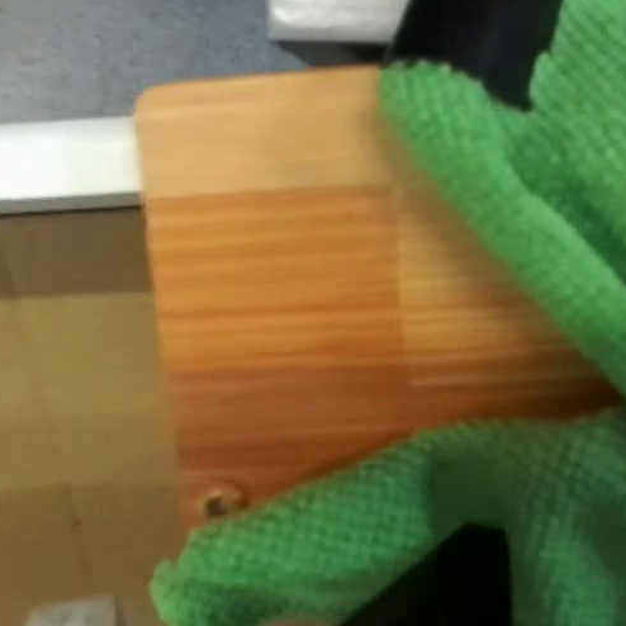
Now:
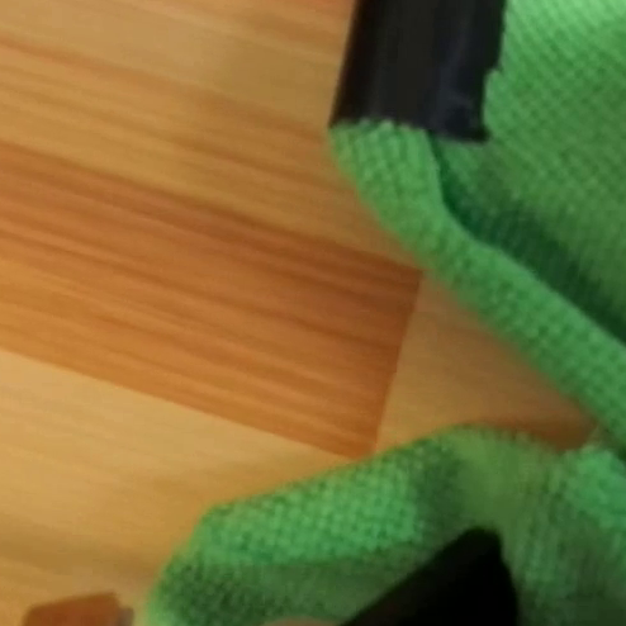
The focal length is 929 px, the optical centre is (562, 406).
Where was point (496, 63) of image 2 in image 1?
moved
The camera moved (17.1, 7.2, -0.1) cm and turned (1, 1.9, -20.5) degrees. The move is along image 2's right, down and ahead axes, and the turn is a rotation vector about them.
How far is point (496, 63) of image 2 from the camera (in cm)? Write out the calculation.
In image 1: it moved, so can't triangulate
Depth ~ 13.9 cm
